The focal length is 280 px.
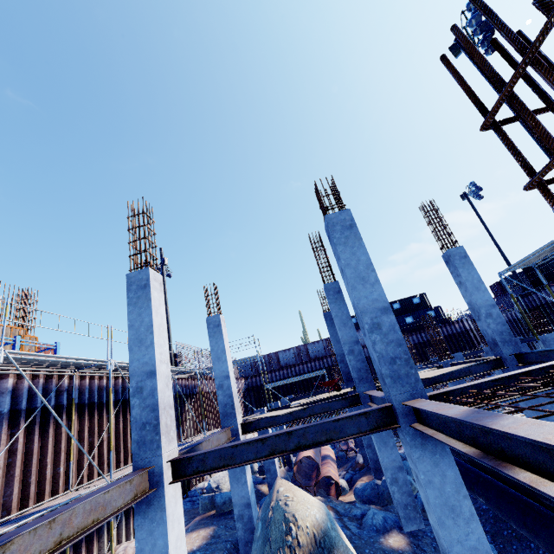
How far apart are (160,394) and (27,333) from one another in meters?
13.7

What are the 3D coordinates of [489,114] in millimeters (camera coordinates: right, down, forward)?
(1051, -803, 1370)

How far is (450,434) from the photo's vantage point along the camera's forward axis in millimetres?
3557

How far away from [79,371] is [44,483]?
11.7ft

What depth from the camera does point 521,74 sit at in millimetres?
1177

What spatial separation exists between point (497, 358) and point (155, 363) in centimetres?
1086

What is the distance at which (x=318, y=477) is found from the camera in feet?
44.6

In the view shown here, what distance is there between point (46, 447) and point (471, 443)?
11.9 m

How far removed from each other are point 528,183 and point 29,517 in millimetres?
11422

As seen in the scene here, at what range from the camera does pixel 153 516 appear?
4.90 meters

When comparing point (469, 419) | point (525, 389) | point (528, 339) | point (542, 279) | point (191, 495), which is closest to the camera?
point (469, 419)

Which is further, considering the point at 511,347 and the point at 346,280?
the point at 511,347

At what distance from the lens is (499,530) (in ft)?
25.9

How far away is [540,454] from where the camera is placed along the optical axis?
2037 mm

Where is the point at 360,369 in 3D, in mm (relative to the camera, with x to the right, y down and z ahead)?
(2964, 3271, 9828)

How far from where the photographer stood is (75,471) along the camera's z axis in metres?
9.88

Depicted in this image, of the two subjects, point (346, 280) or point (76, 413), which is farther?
point (76, 413)

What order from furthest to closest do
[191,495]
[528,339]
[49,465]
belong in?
[528,339]
[191,495]
[49,465]

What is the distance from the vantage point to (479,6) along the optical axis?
4.26ft

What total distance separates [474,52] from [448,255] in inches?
437

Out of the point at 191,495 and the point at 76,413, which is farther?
the point at 191,495

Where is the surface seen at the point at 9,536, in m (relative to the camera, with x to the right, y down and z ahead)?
(-2.77, 2.69, 2.87)

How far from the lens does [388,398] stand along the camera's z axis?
529cm
